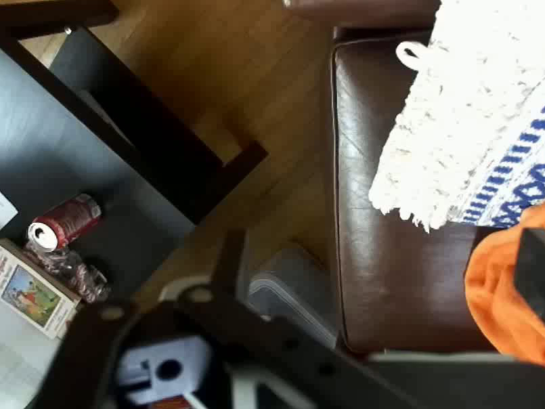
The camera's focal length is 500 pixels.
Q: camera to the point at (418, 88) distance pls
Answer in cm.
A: 50.4 cm.
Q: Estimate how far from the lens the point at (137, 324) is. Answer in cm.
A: I'd estimate 11.0 cm.
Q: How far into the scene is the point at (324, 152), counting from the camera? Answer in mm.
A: About 821 mm.
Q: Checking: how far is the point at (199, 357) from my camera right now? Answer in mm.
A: Approximately 117 mm.
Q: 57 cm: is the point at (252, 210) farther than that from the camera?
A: yep
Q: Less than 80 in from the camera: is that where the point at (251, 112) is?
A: yep
